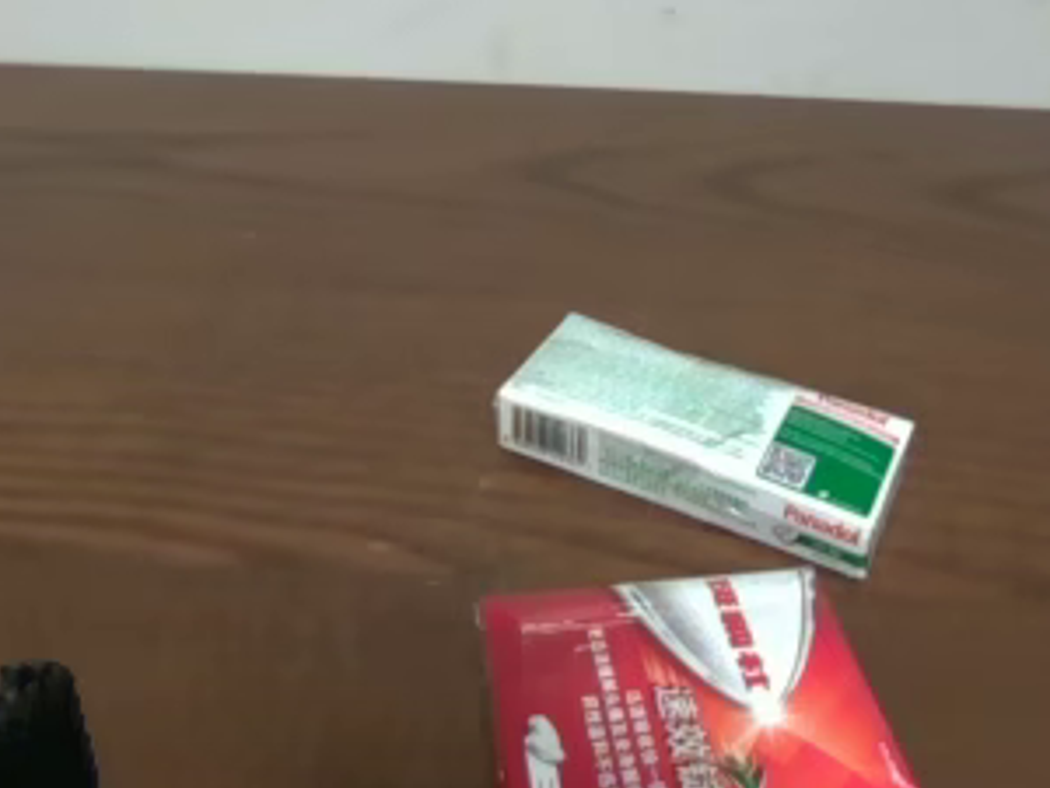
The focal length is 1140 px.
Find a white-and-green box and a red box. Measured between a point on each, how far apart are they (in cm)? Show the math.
White-and-green box: pixel (719, 443), depth ≈ 33.2 cm
Red box: pixel (705, 775), depth ≈ 23.3 cm
Difference in the image plane ≈ 5.8 cm
Depth difference = 33.2 − 23.3 = 9.9 cm
Total distance = √(difference in the image plane² + depth difference²) = √(5.8² + 9.9²) = 11.5 cm
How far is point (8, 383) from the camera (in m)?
0.39
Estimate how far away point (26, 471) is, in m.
0.35
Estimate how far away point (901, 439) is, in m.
0.34
